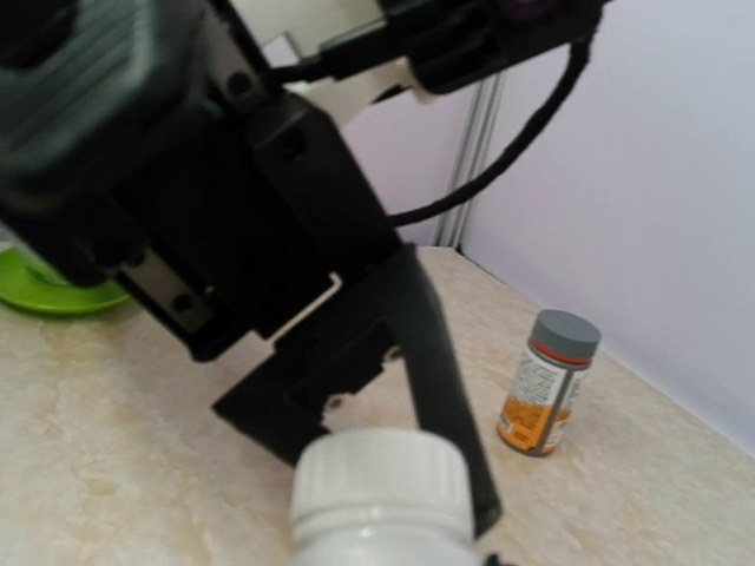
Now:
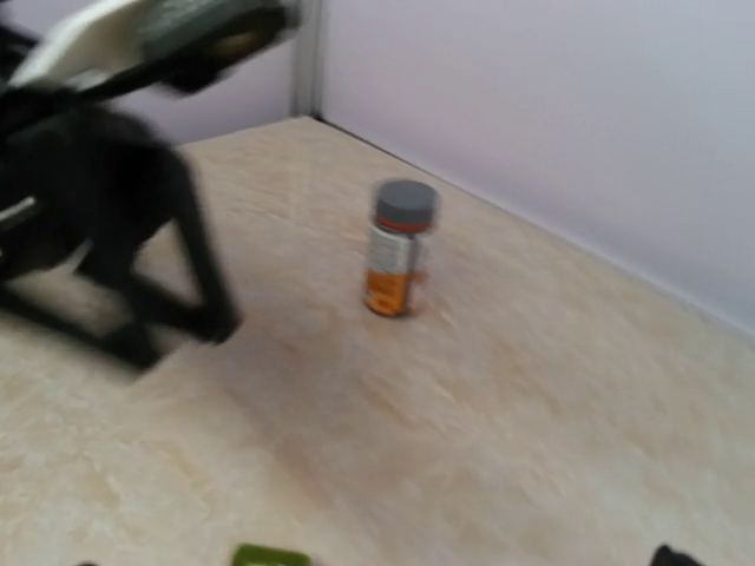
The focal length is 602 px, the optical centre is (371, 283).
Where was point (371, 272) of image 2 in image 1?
[512, 401]
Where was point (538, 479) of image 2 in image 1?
out of view
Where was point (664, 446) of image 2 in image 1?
out of view
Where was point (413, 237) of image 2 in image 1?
[569, 371]
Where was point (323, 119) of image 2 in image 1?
[463, 253]
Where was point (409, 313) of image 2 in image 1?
[542, 452]
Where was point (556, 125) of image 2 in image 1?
[707, 299]
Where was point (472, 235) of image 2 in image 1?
[607, 392]
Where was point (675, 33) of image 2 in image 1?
out of view
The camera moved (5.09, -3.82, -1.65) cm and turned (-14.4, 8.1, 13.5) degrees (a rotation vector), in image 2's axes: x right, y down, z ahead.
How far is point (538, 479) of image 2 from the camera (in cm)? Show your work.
Match in image 1: out of view, so can't triangulate
Depth ≈ 38.3 cm
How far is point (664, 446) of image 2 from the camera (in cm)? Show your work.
Match in image 1: out of view, so can't triangulate
Depth ≈ 41.2 cm
